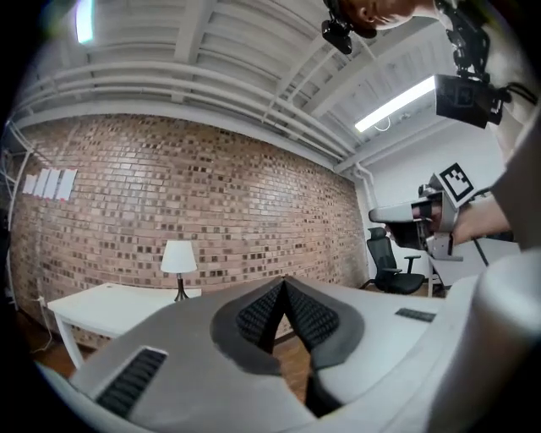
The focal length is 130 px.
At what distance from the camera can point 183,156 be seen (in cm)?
94.0

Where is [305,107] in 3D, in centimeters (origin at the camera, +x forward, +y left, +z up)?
(138.6, -39.0, 141.3)

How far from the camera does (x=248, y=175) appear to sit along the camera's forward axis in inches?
49.29

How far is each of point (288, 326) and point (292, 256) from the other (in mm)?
762

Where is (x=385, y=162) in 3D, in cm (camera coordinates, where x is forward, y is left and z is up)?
(193.4, -211.5, 99.4)

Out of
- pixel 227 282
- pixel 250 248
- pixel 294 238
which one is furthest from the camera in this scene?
pixel 294 238

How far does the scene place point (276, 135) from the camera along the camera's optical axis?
5.344ft

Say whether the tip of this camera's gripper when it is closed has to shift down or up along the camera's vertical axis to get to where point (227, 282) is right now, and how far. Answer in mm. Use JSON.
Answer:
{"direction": "down", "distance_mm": 508}

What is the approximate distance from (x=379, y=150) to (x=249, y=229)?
2245 millimetres

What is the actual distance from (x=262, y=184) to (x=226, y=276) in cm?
93.6

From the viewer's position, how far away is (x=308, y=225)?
1533 mm

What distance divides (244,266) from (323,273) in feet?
3.368

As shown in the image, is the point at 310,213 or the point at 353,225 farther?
the point at 353,225

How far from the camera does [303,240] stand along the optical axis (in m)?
1.441

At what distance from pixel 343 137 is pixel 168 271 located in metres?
2.927

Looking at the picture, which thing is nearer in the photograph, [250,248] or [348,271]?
[250,248]

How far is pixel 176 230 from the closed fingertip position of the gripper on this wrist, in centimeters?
104.0

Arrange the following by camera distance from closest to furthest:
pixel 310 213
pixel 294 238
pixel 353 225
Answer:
pixel 294 238
pixel 310 213
pixel 353 225

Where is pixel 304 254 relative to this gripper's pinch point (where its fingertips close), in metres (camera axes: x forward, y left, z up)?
(1.286, -0.317, -0.417)

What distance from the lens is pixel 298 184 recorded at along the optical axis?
161.0cm

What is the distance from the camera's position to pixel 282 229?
1.323 metres

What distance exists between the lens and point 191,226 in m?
0.883

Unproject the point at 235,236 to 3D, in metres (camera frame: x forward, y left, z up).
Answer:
(1.053, 0.349, -0.194)

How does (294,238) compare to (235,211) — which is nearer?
(235,211)

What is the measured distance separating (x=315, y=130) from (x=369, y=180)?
1.416 meters

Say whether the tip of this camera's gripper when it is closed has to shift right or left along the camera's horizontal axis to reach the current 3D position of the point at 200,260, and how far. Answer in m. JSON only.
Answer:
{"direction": "left", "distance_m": 0.586}

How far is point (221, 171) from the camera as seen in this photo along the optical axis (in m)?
1.113
